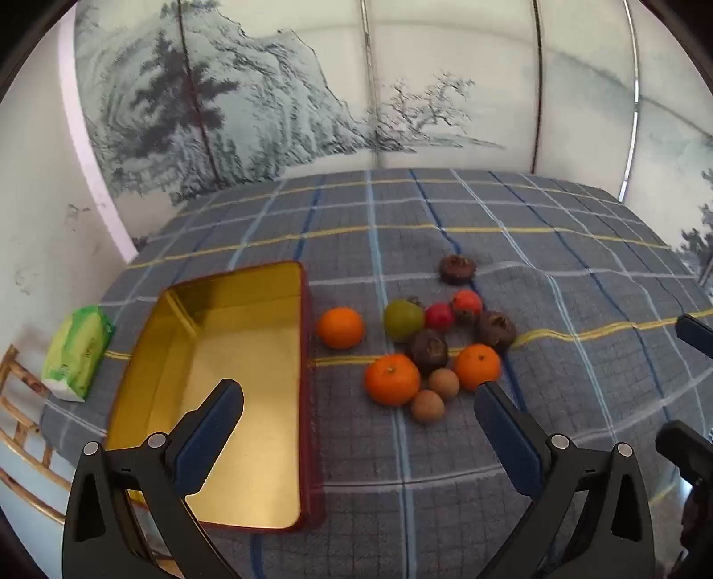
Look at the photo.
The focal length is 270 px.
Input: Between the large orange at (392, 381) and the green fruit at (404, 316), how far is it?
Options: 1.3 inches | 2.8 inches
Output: 2.8 inches
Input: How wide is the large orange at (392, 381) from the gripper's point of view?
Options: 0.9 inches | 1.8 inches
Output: 1.8 inches
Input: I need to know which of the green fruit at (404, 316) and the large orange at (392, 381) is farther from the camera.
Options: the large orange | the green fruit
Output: the green fruit
